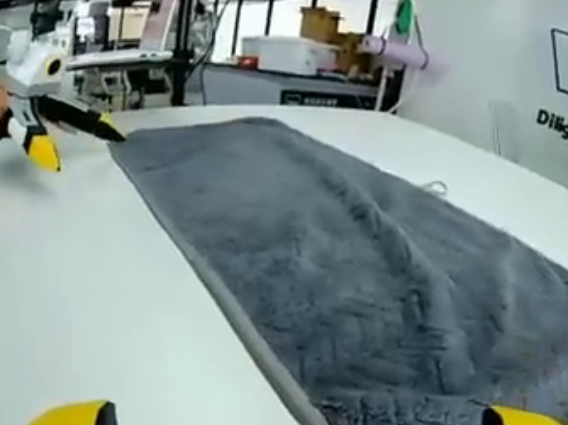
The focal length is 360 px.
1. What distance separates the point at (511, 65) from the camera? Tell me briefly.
About 223.1 centimeters.
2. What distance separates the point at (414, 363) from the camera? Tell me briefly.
About 17.5 centimeters.
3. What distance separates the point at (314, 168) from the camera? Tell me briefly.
About 45.8 centimeters.
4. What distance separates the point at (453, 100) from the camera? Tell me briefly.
About 260.7 centimeters.
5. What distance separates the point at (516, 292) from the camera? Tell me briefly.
About 25.3 centimeters.
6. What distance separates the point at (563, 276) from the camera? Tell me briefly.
About 28.9 centimeters.
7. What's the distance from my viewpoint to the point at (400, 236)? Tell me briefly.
30.3 centimeters, roughly.
